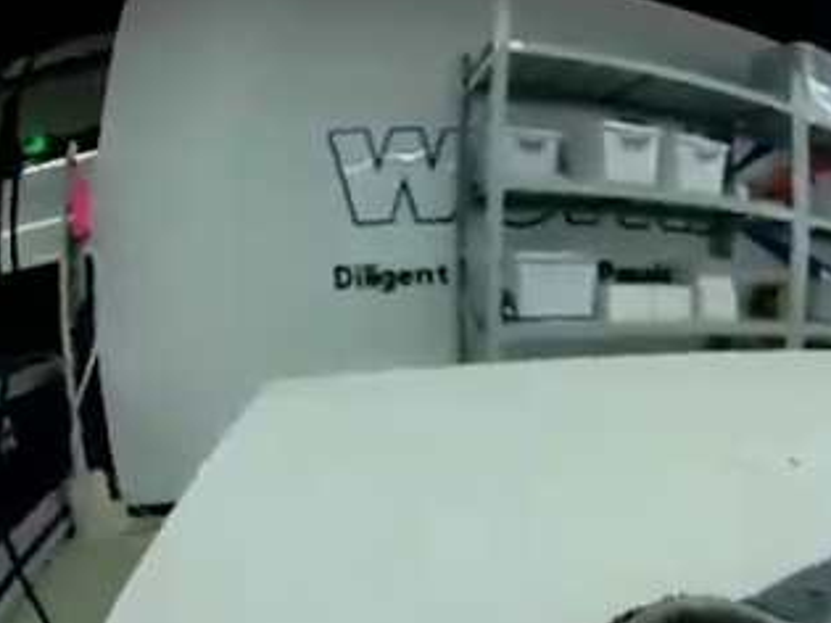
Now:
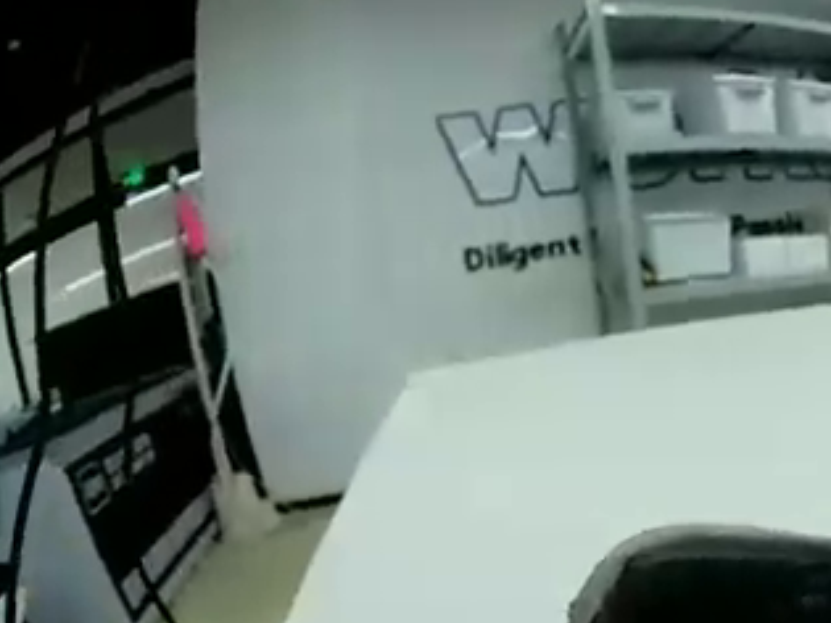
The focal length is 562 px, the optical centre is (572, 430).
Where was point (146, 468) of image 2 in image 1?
[8, 453]
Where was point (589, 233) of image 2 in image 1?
[458, 264]
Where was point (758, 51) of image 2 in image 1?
[652, 103]
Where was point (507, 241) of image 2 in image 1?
[378, 263]
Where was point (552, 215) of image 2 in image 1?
[425, 242]
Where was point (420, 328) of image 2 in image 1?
[282, 341]
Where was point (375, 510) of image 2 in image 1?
[211, 505]
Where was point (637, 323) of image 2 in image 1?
[493, 356]
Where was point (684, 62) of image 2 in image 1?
[577, 105]
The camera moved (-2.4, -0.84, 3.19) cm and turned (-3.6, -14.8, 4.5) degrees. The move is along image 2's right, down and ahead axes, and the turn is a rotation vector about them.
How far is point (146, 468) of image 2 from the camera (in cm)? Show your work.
Match in image 1: (8, 453)
Lens distortion: too large to triangulate
Depth by eye ≈ 159.9 cm
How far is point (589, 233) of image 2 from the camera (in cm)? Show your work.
Match in image 1: (458, 264)
Lens distortion: too large to triangulate
Depth by eye ≈ 244.9 cm
